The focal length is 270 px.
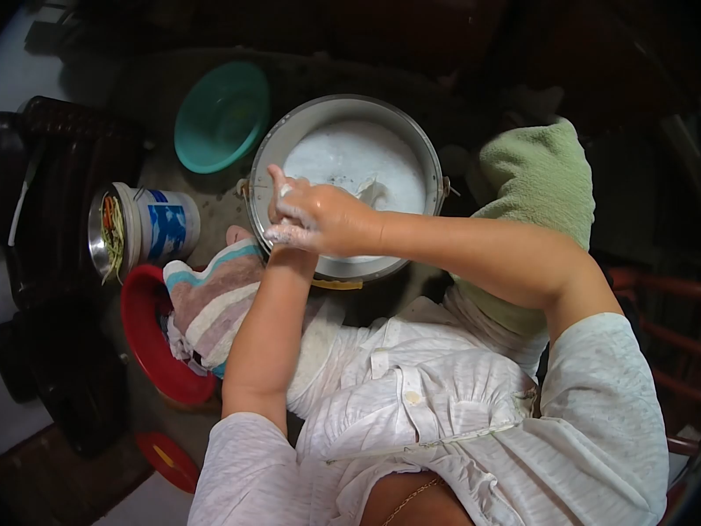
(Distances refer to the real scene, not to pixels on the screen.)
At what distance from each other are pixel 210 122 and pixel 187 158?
0.479 ft

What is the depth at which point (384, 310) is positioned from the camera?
747 mm

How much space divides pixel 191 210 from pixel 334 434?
2.790 ft

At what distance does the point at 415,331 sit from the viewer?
0.366 metres

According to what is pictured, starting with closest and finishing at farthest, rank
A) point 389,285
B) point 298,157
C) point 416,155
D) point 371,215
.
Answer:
point 371,215, point 416,155, point 298,157, point 389,285

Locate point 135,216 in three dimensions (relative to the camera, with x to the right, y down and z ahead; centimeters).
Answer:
(-56.6, -12.6, 53.7)

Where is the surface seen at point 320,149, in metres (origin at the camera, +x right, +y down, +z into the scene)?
(-0.060, -0.231, 0.511)

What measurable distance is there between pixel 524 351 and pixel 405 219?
25.7cm

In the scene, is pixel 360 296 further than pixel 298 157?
Yes

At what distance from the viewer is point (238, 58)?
2.226 feet

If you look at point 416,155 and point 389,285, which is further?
point 389,285

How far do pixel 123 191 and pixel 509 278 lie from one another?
85.8 centimetres

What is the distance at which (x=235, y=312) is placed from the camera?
356 millimetres

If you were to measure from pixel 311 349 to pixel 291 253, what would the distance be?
0.561ft

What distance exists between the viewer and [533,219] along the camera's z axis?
0.779 feet

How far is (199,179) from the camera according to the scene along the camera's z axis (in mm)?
824

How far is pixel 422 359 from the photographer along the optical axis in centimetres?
30.4

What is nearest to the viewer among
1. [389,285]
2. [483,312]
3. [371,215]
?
[371,215]

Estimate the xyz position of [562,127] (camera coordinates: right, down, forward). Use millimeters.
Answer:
(231, -146, 195)

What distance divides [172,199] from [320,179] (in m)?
0.598

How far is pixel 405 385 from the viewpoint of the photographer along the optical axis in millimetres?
254

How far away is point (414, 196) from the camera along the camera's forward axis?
0.493m

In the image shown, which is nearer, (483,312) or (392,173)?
(483,312)
